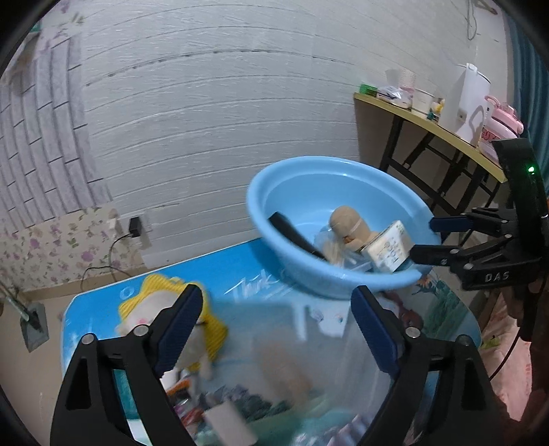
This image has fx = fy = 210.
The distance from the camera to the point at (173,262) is 84.6 centimetres.
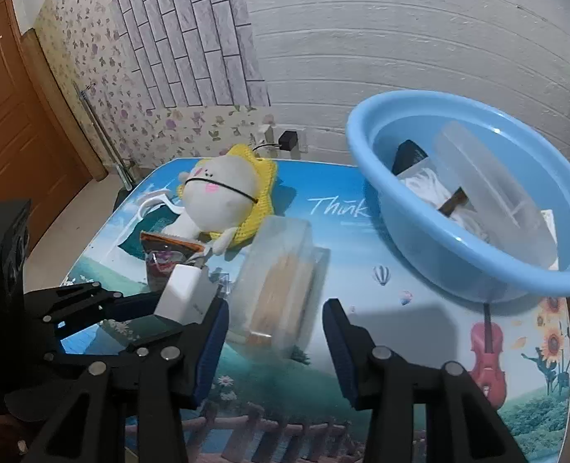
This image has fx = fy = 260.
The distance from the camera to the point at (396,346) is 15.5 centimetres.
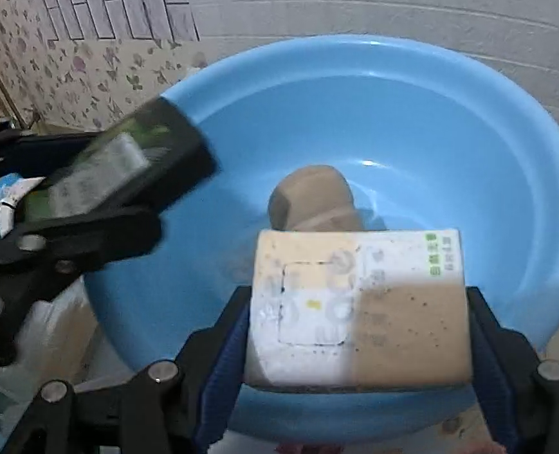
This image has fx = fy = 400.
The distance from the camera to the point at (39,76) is 120.4 centimetres.
